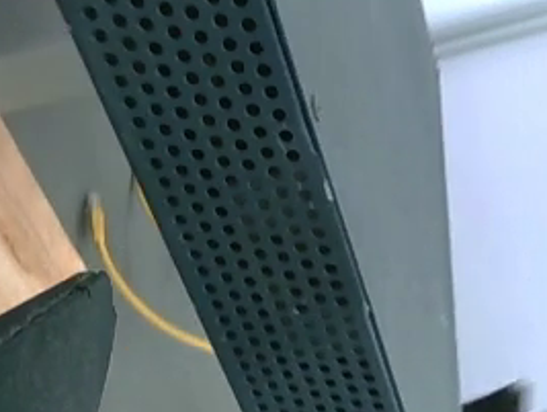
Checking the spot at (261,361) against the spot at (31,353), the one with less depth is the spot at (31,353).
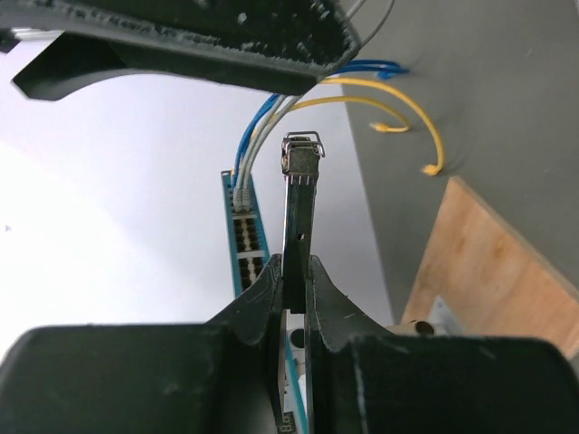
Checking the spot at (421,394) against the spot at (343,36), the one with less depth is the spot at (421,394).
